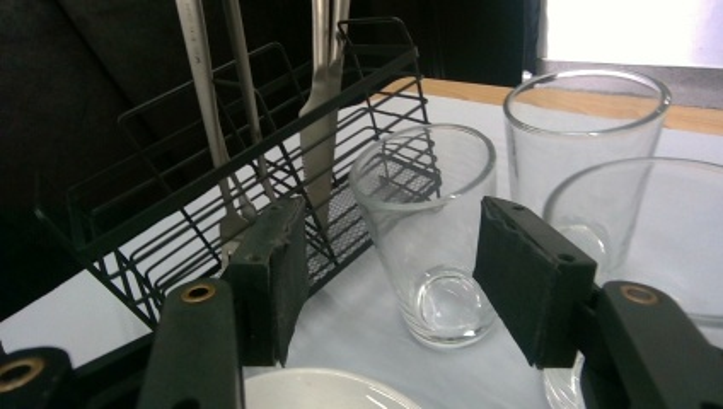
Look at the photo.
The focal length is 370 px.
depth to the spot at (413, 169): 0.185 m.
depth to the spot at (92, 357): 0.283 m.
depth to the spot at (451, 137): 0.175 m.
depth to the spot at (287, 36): 1.129 m.
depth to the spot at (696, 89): 1.335 m.
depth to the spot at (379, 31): 1.346 m.
